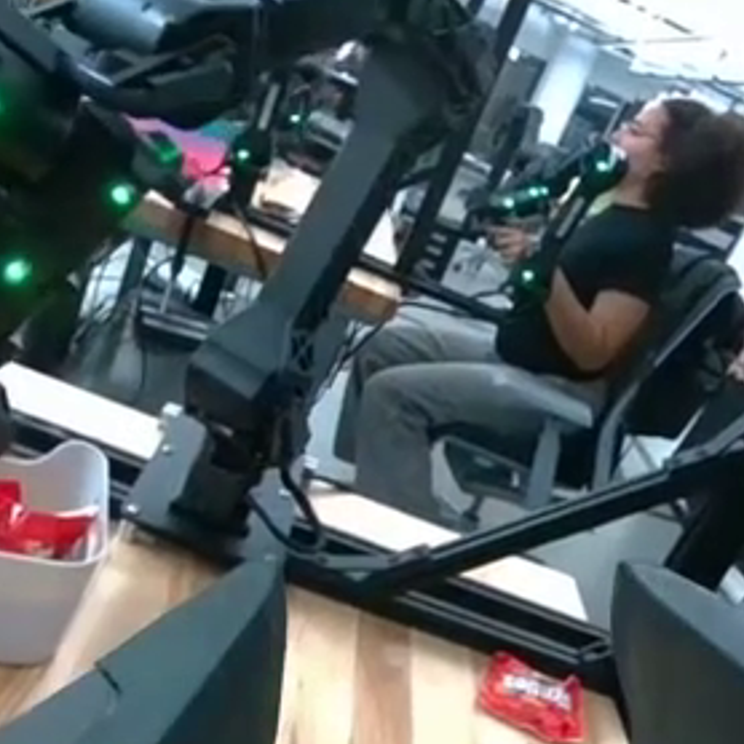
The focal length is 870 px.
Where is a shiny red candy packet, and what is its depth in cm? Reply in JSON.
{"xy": [525, 699], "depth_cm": 65.0}
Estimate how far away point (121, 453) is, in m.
0.723
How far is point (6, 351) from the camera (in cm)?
41.1
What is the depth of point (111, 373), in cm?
249.1
